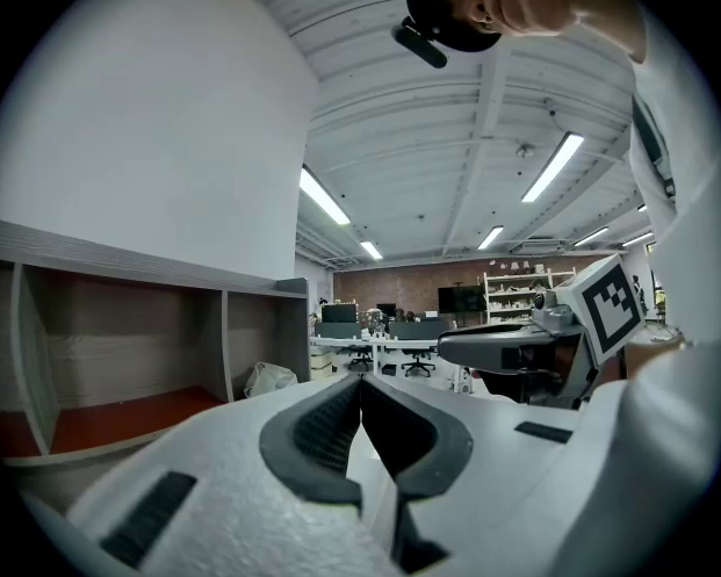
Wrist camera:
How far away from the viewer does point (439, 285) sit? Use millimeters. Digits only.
4592
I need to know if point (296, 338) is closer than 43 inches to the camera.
yes
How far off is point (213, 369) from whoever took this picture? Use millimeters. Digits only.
254
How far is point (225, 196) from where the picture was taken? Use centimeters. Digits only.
36.2
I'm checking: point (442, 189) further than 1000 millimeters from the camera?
yes
